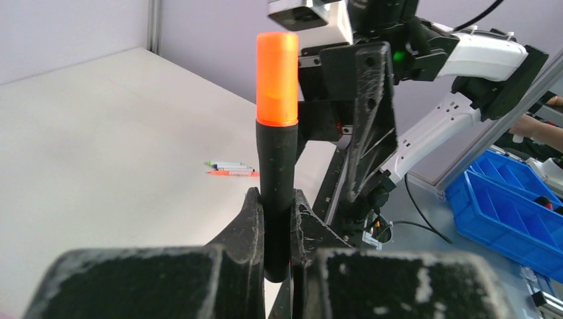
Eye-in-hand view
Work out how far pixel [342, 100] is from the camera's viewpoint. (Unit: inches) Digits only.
10.8
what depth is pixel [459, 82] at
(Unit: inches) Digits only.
19.3
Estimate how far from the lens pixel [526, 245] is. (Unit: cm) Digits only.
70.0
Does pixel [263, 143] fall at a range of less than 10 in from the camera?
yes
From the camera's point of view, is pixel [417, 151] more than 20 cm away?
yes
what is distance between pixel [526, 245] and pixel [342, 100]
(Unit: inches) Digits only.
29.2
